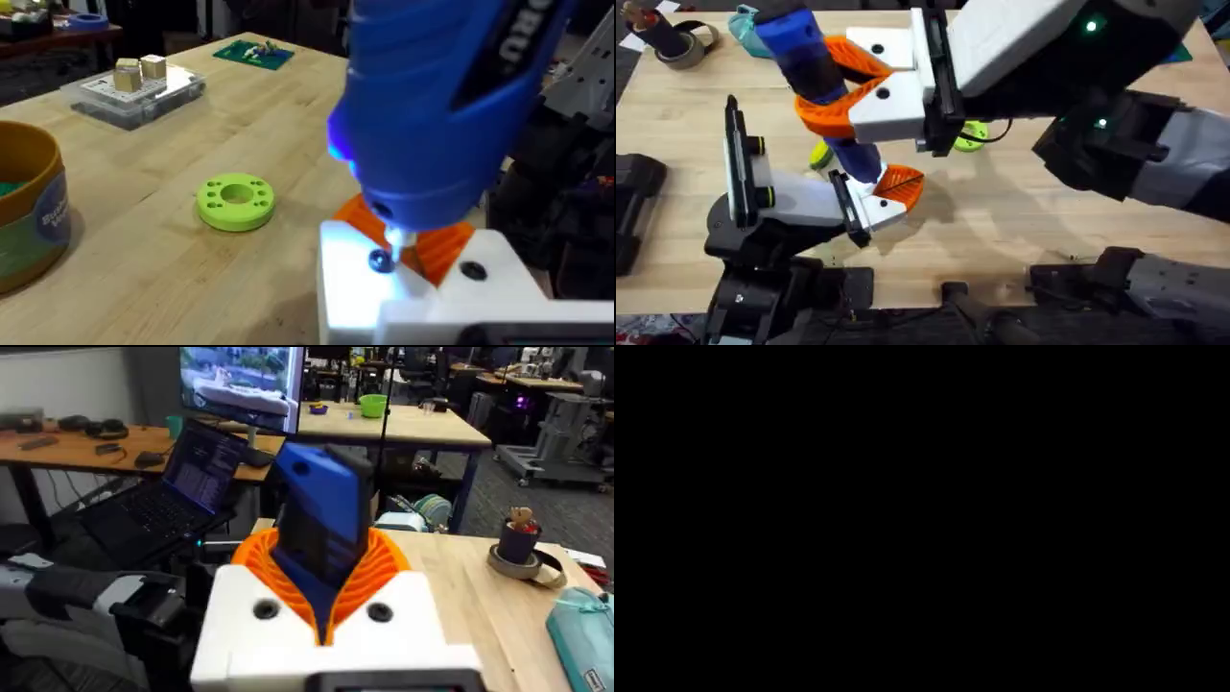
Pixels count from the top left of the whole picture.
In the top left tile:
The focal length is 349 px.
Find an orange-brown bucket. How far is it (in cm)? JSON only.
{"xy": [23, 216], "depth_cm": 26.9}
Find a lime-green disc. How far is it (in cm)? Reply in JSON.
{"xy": [235, 200], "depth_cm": 41.8}
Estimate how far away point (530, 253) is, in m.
0.401
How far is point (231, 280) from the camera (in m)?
0.330
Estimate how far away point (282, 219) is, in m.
0.411
